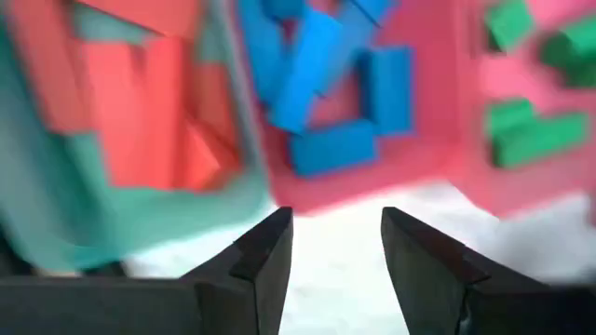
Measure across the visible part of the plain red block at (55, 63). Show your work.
True size ≈ 3.0 cm
Edges: (27, 73), (76, 56)
Apparent size = √((76 - 27)² + (73 - 56)²) = 52 px
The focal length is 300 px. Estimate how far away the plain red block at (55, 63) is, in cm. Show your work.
Depth = focal length × true size / apparent size = 300 × 3.0 / 52 = 17.3 cm
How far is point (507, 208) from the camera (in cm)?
22.2
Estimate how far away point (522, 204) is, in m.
0.23
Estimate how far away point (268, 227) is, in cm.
8.7
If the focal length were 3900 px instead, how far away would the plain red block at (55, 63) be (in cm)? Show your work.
Depth = focal length × true size / apparent size = 3900 × 3.0 / 52 = 225.0 cm
